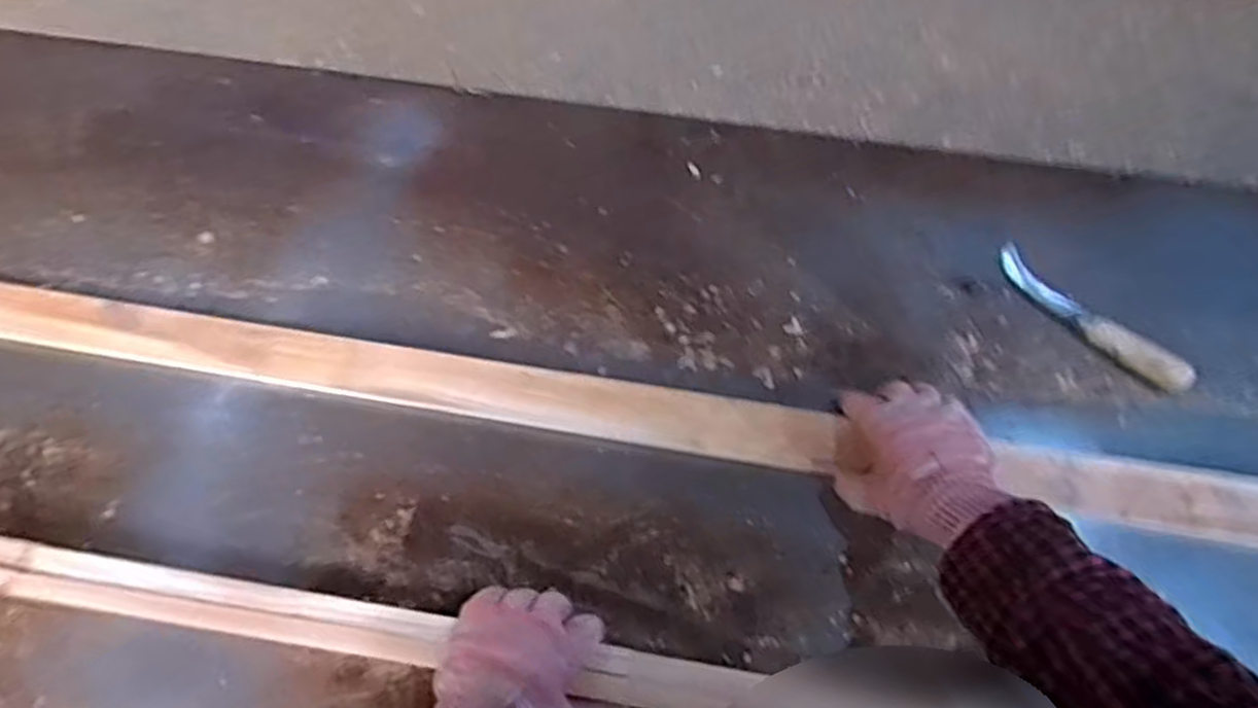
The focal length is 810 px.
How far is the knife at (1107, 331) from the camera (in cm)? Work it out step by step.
Edge pixels: (998, 258), (1189, 389)
Physical span across the line of sight ≈ 19.3 cm
Span in pixels = sqrt((1189 - 998)^2 + (389 - 258)^2) = 232 px
Distance from the camera = focal length * physical span / span in pixels = 810 * 19.3 / 232 = 67.4 cm
